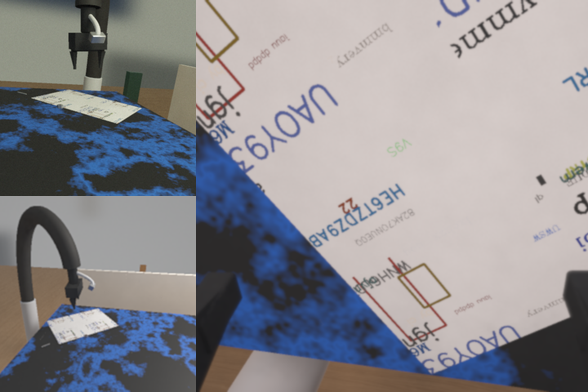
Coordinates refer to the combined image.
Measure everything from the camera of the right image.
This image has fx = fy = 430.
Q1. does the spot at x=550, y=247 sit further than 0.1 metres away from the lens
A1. Yep

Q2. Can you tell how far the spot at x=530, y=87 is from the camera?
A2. 0.186 metres from the camera.

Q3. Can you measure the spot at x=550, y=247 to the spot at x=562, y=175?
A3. I get 0.042 metres.

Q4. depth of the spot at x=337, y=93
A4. Around 0.208 metres.

